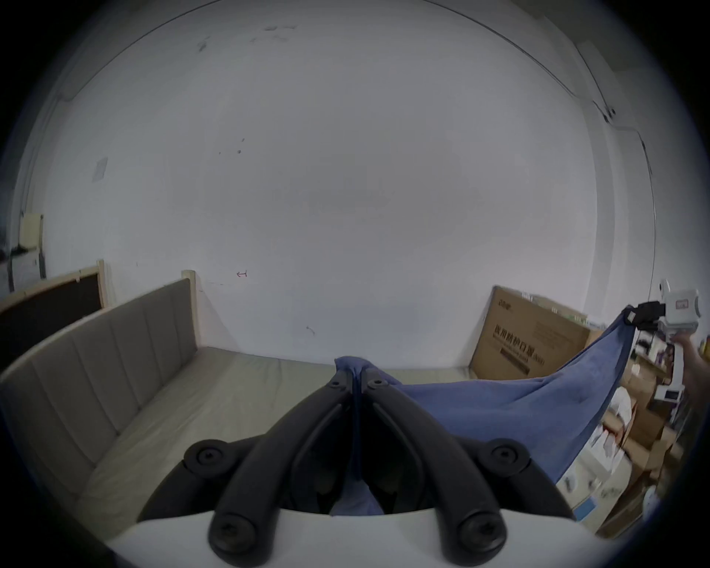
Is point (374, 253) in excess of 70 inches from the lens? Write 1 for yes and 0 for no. 0
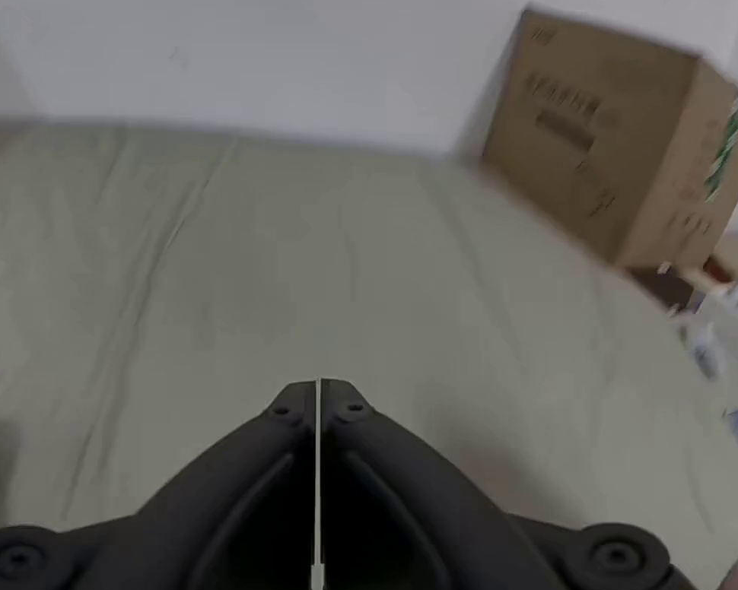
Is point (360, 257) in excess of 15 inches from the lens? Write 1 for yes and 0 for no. 1
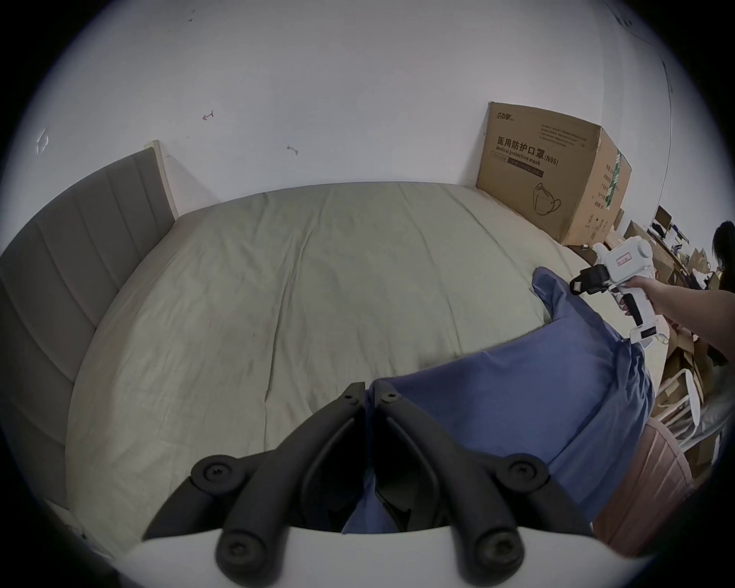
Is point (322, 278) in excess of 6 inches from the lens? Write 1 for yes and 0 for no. 1
